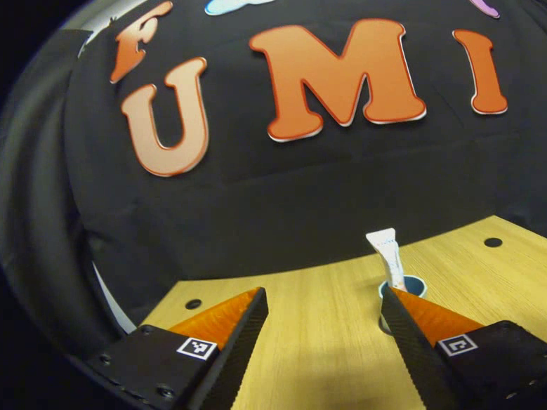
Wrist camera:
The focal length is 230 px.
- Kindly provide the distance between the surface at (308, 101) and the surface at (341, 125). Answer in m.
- Approximately 0.085 meters.
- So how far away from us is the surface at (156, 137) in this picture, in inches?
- Approximately 17.7 inches.
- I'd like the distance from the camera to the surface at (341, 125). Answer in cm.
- Approximately 39.9 centimeters.
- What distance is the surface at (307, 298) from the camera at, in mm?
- Approximately 481 millimeters.
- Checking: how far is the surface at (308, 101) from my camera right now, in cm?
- Approximately 38.7 centimeters.
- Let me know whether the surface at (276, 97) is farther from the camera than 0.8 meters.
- No.
